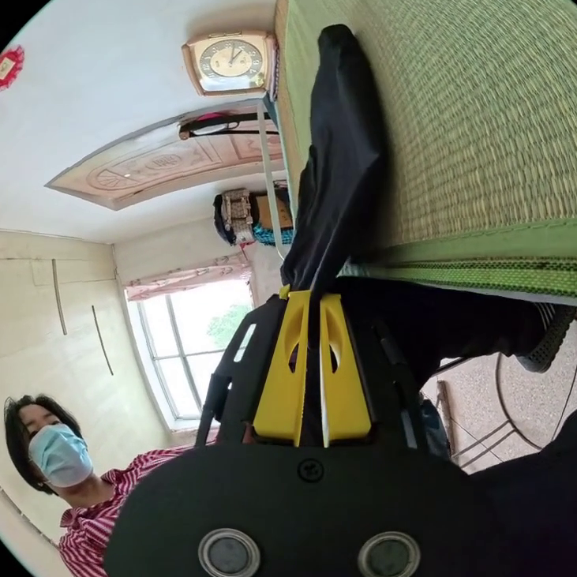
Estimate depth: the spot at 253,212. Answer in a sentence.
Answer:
The spot at 253,212 is at a depth of 2.5 m.
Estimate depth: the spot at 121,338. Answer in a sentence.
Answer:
The spot at 121,338 is at a depth of 3.2 m.
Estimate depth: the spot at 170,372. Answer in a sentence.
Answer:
The spot at 170,372 is at a depth of 3.8 m.
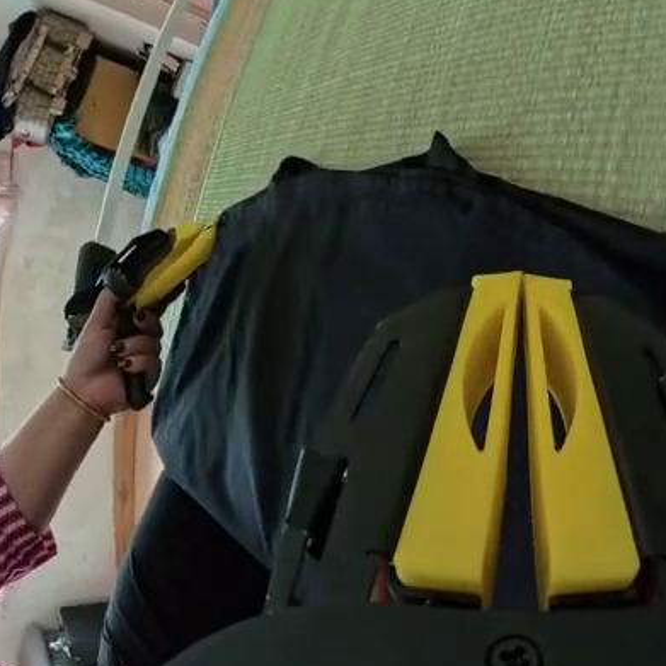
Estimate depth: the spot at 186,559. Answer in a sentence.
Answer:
The spot at 186,559 is at a depth of 0.6 m.
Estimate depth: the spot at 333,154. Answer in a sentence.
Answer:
The spot at 333,154 is at a depth of 0.5 m.
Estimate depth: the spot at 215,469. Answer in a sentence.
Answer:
The spot at 215,469 is at a depth of 0.6 m.
